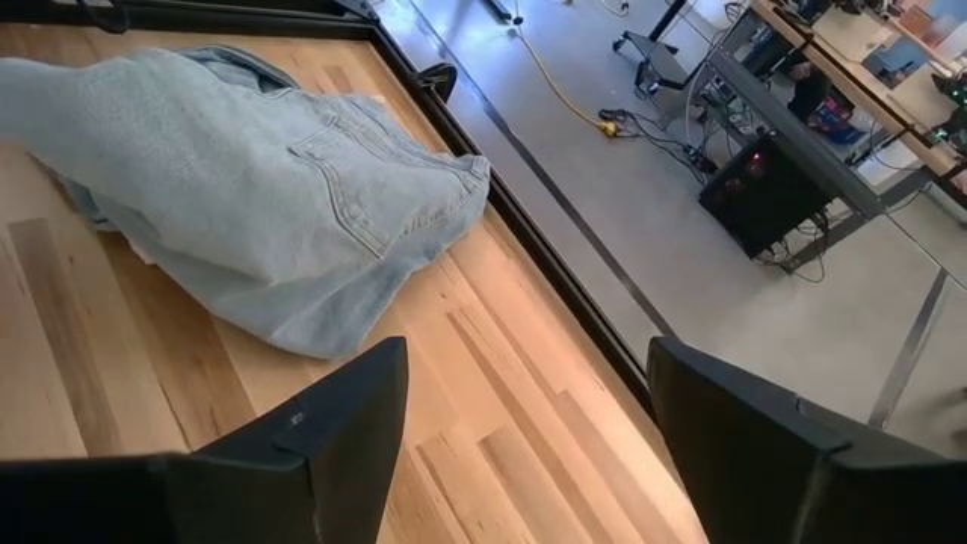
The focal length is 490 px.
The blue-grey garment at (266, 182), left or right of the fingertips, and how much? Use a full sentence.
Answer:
Measured left/right from the fingertips, the blue-grey garment sits 149 mm left.
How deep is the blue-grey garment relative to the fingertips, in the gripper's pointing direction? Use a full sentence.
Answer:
The fingertips would draw level with the blue-grey garment after a forward move of 203 mm.
